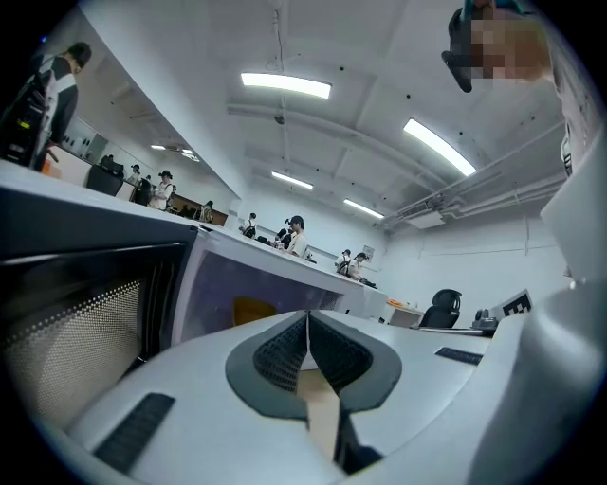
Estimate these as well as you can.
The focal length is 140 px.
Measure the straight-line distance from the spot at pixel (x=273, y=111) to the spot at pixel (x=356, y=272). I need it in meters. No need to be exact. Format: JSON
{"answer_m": 3.7}
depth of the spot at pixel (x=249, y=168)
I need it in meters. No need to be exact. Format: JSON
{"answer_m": 4.2}
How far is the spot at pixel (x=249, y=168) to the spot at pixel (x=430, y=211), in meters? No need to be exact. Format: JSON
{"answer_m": 5.2}
